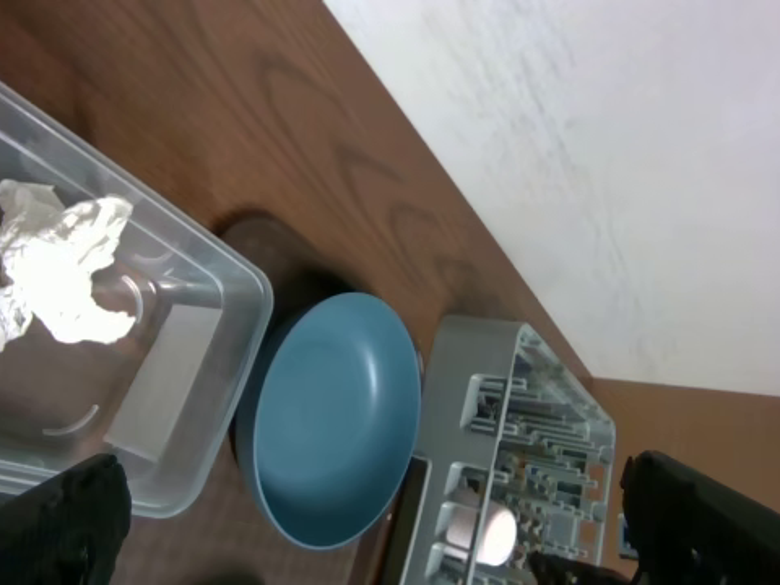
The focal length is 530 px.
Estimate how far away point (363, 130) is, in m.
0.514
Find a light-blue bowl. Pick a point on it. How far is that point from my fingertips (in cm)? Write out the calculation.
Where the fingertips would meet: pixel (367, 480), depth: about 9.5 cm
Light-blue bowl: pixel (327, 420), depth: about 47.3 cm
Forward = object depth - fingertip depth = 47.3 - 9.5 = 37.8 cm
Right of the fingertips: about -4.0 cm
Down from the fingertips: about 7.9 cm
Total distance = sqrt(forward^2 + right^2 + down^2) = sqrt(37.8^2 + (-4.0)^2 + 7.9^2) = 38.8 cm
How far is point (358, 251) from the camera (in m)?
0.512
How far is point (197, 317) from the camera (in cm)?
31.7
